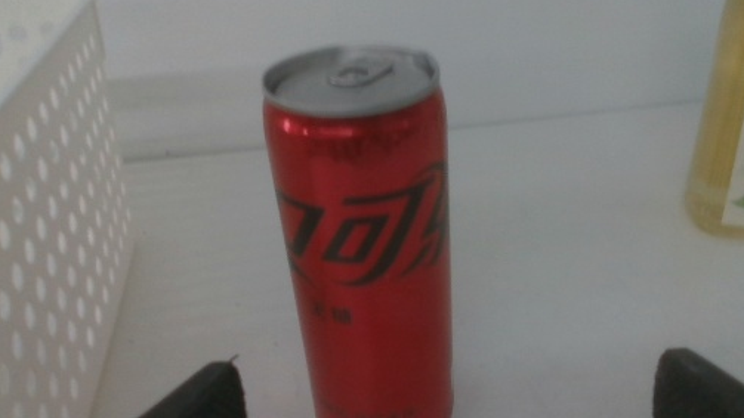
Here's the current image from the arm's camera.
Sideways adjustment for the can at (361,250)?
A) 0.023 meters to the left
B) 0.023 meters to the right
A

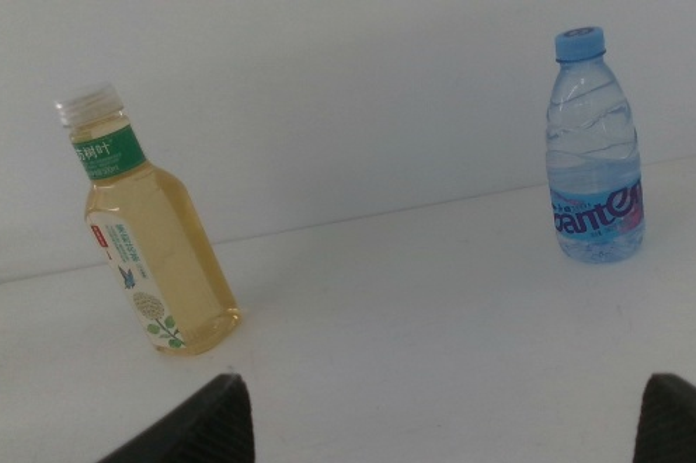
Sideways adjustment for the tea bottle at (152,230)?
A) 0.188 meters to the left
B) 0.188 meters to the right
A

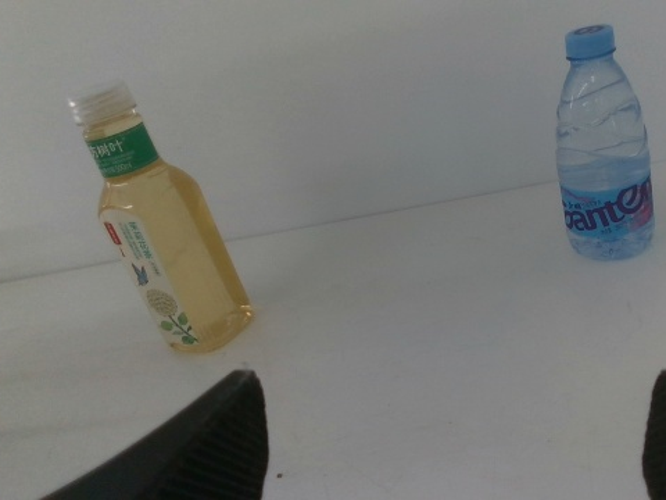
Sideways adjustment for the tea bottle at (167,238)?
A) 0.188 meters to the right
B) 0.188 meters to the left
B

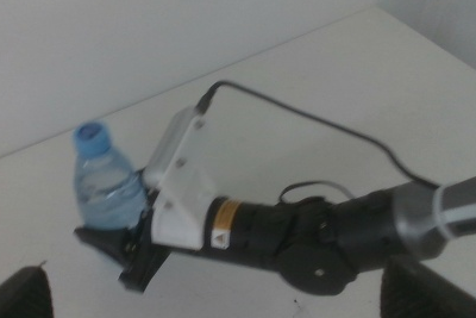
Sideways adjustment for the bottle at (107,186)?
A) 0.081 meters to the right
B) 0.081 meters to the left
B

